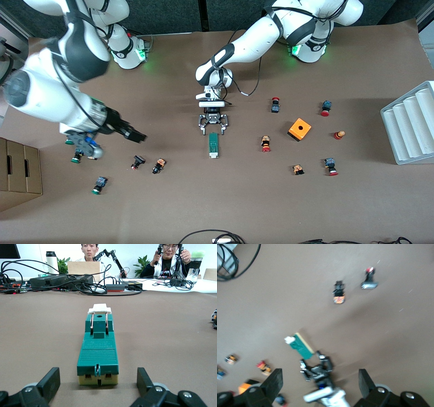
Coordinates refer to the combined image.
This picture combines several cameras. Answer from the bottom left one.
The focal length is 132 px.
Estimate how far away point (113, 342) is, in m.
0.17
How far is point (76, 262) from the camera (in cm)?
100.3
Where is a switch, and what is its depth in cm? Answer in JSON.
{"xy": [98, 352], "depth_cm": 15.2}
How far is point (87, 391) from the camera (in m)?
0.14
